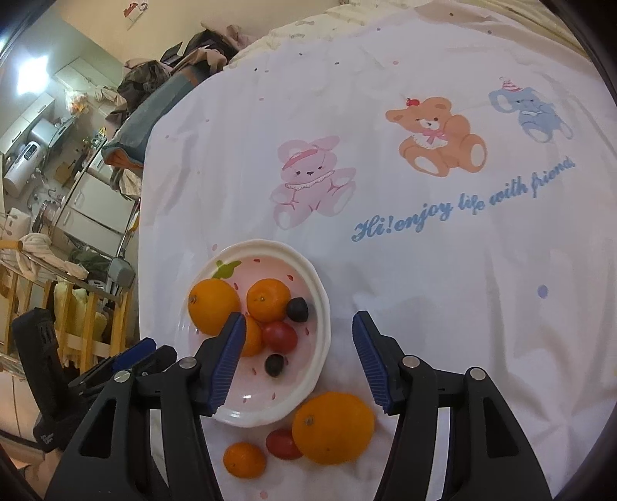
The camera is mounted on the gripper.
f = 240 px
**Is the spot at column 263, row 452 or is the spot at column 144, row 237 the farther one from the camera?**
That would be the spot at column 144, row 237.

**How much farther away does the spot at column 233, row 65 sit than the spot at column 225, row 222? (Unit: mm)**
Just about 245 mm.

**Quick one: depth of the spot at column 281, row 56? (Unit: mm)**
Roughly 469 mm.

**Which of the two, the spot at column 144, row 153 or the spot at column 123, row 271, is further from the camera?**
The spot at column 123, row 271, by depth.

